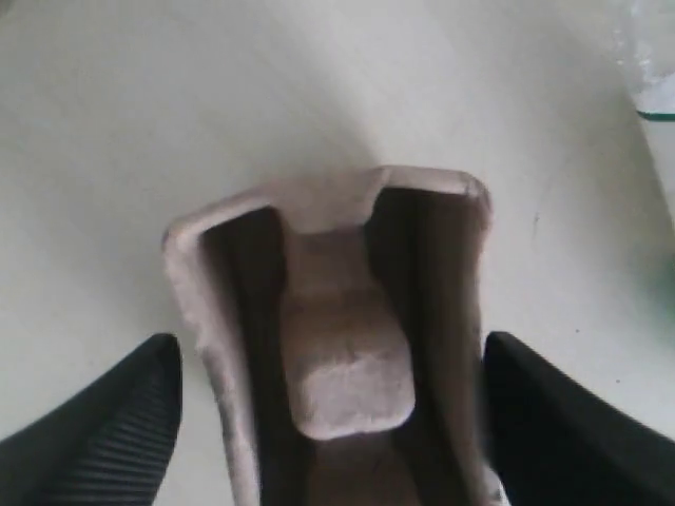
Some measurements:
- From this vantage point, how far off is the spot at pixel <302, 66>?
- 14.0 cm
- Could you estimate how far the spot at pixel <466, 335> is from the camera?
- 10.8 cm
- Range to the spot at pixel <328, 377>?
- 10.4 cm
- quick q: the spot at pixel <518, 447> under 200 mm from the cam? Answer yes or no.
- yes
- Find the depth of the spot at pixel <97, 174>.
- 14.0 cm
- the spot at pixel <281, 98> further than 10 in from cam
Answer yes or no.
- no
